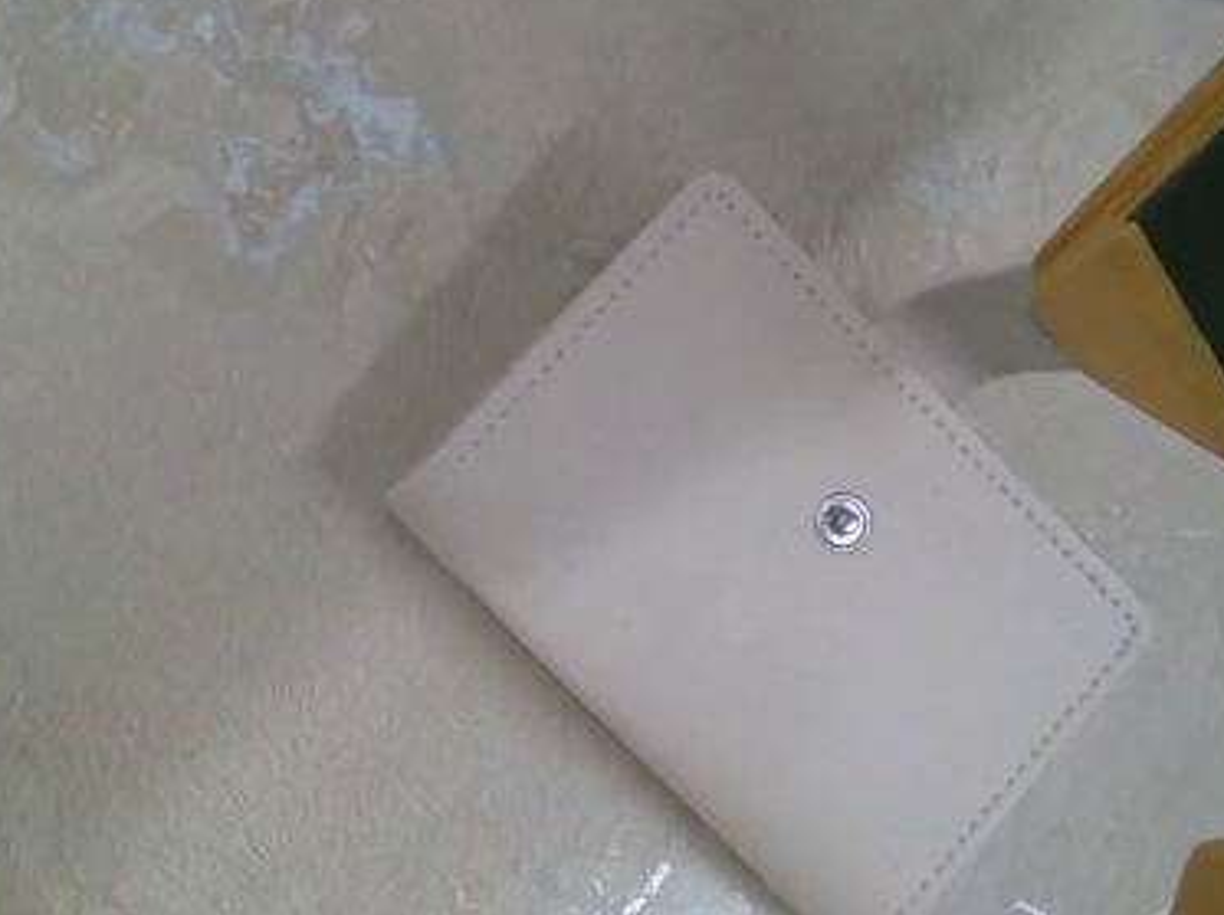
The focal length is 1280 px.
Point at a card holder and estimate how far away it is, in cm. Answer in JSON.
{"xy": [762, 559], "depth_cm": 19.4}
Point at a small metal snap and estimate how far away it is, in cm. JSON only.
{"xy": [844, 523], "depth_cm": 19.6}
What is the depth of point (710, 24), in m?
0.238
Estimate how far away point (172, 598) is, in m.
0.193
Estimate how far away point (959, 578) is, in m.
0.199
